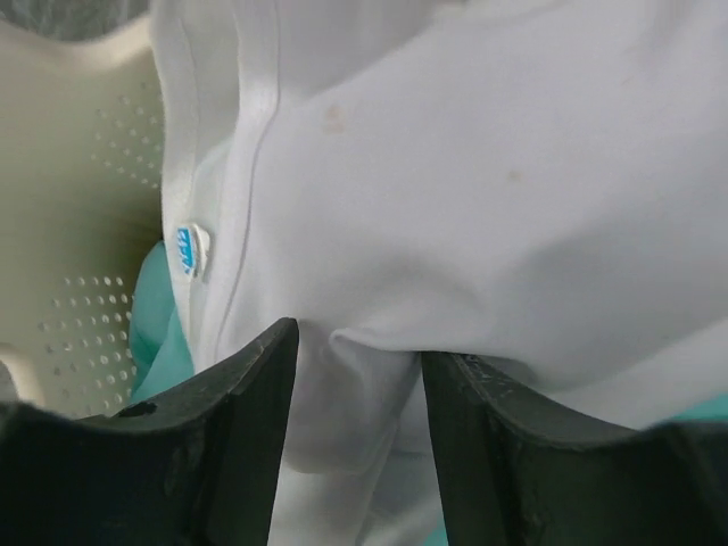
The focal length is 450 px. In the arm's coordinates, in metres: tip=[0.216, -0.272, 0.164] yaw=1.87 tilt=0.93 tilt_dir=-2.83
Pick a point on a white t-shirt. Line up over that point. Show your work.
White t-shirt: at (481, 176)
Going straight down, the gripper lands at: (366, 332)
Offset right in the picture ~ 0.031 m
Offset up in the picture ~ 0.043 m
Picture right, in the arm's axes = (cos(yaw), sin(yaw)) = (cos(1.87), sin(1.87)) = (-0.295, 0.956)
Picture up, in the arm's axes = (-sin(yaw), cos(yaw)) = (-0.956, -0.295)
Move = offset right * picture right + offset up * picture up = 0.031 * (-0.295, 0.956) + 0.043 * (-0.956, -0.295) = (-0.050, 0.017) m
Target = tip + move = (0.216, -0.272) + (-0.050, 0.017) = (0.166, -0.255) m
Distance to move = sqrt((-0.050)**2 + 0.017**2) = 0.053 m
Lined up before the move (within 0.02 m)? 0.053 >= 0.02, so no
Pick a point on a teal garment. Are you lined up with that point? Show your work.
Teal garment: at (157, 344)
Going straight down, the gripper lands at: (366, 332)
Offset right in the picture ~ -0.104 m
Offset up in the picture ~ -0.010 m
Picture right, in the arm's axes = (cos(yaw), sin(yaw)) = (cos(1.87), sin(1.87)) = (-0.295, 0.956)
Picture up, in the arm's axes = (-sin(yaw), cos(yaw)) = (-0.956, -0.295)
Move = offset right * picture right + offset up * picture up = -0.104 * (-0.295, 0.956) + (-0.010) * (-0.956, -0.295) = (0.040, -0.096) m
Target = tip + move = (0.216, -0.272) + (0.040, -0.096) = (0.256, -0.368) m
Distance to move = sqrt(0.040**2 + (-0.096)**2) = 0.104 m
Lined up (within 0.02 m)? 0.104 >= 0.02, so no
